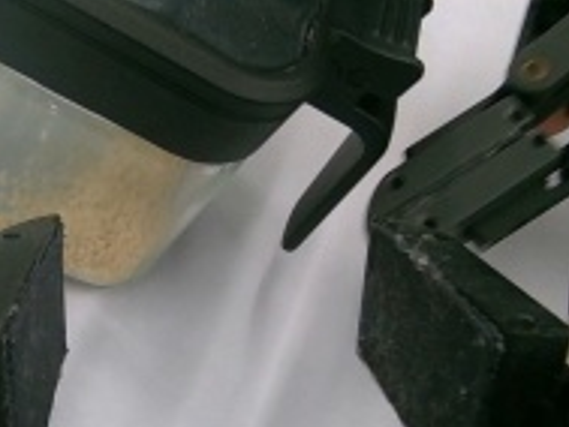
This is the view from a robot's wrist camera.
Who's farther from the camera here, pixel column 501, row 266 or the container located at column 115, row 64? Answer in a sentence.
Of pixel column 501, row 266 and the container located at column 115, row 64, the more remote from the camera is pixel column 501, row 266.
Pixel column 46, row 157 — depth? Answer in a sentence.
The distance between the camera and pixel column 46, row 157 comes out to 12.9 cm.
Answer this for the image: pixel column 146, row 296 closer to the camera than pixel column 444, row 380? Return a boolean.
false
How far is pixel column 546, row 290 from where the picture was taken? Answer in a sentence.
The estimated depth of pixel column 546, row 290 from the camera is 26.7 cm.
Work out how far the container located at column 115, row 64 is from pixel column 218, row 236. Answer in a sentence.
The straight-line distance between the container located at column 115, row 64 and pixel column 218, row 236 is 10.2 cm.
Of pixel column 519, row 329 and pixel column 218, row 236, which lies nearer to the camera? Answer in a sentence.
Of pixel column 519, row 329 and pixel column 218, row 236, nearest the camera position is pixel column 519, row 329.
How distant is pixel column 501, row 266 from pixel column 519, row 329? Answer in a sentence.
The distance separating pixel column 519, row 329 and pixel column 501, row 266 is roughly 19.0 cm.
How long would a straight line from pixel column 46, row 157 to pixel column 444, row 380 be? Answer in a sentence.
The segment joining pixel column 46, row 157 and pixel column 444, row 380 has a length of 8.6 cm.
